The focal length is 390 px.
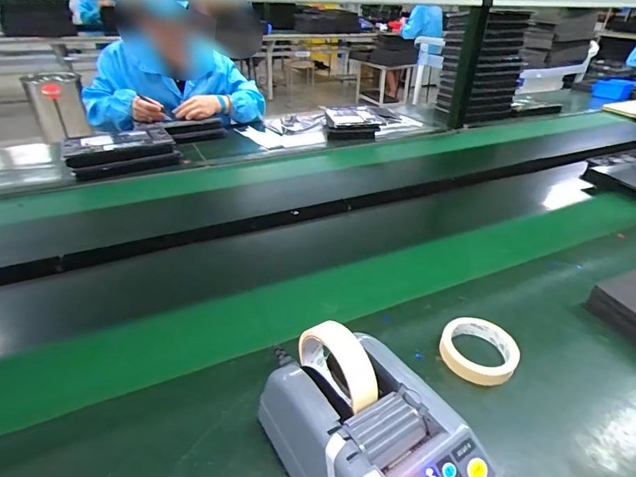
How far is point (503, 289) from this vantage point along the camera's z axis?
666 millimetres

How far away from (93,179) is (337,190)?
2.126 ft

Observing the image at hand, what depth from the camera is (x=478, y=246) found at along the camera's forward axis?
782 millimetres

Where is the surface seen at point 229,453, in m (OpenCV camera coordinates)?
(-0.097, 0.236, 0.430)

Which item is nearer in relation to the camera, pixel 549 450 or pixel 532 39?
pixel 549 450

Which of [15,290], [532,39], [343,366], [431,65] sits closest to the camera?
[343,366]

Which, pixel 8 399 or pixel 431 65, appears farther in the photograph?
pixel 431 65

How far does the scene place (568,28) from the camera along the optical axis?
2.021 m

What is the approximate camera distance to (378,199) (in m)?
0.906

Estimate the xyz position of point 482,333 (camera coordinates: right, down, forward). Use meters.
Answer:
(0.235, 0.136, 0.559)

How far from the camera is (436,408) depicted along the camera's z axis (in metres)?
0.328

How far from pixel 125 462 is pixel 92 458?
1.37 inches

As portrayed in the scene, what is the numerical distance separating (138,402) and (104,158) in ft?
2.356

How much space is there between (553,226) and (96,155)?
1082 millimetres

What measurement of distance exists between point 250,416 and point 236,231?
401 mm

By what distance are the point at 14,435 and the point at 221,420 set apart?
0.220m

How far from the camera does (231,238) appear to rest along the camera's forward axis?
2.570ft

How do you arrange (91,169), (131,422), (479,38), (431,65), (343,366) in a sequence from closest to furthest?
(343,366), (131,422), (91,169), (479,38), (431,65)

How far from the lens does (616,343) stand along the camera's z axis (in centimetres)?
57.4

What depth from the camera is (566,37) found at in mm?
2054

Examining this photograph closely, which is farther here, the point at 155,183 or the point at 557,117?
the point at 557,117

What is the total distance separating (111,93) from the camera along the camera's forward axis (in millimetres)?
1222

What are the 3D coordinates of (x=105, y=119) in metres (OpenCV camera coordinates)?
(-0.680, -0.379, 1.249)
